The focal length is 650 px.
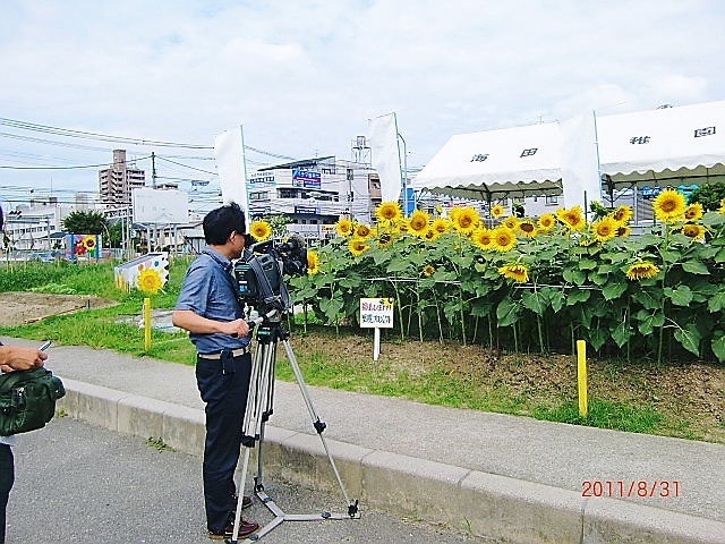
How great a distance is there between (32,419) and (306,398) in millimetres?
1552

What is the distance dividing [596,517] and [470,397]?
7.66ft

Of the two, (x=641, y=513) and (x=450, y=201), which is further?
(x=450, y=201)

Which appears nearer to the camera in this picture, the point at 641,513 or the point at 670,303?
the point at 641,513

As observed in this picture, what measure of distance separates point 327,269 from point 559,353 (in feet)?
9.11

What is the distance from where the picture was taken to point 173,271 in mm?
21906

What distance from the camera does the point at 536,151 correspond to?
14.3 metres

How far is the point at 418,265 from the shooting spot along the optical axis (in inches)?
273

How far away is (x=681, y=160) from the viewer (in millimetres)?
12219

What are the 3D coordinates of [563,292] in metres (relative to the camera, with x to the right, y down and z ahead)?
(1.74, 0.18, 5.68)

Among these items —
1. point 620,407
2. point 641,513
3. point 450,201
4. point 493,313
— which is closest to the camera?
point 641,513

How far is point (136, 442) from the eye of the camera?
548 centimetres

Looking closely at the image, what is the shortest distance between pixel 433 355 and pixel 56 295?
1363cm

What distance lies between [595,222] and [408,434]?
265 centimetres

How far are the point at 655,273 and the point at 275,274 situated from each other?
310 centimetres

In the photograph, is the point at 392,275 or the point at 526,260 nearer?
the point at 526,260

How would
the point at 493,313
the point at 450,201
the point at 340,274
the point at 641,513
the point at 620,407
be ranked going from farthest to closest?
the point at 450,201, the point at 340,274, the point at 493,313, the point at 620,407, the point at 641,513

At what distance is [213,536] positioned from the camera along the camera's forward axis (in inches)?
144

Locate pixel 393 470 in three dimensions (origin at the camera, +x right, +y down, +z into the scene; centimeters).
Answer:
(19, 121, 398)

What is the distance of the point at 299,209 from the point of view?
69.5 meters

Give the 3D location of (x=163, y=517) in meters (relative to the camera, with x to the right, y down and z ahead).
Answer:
(-1.20, 1.48, 3.96)

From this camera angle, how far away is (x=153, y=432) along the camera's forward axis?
5.47 metres

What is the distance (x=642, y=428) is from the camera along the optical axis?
4672 mm
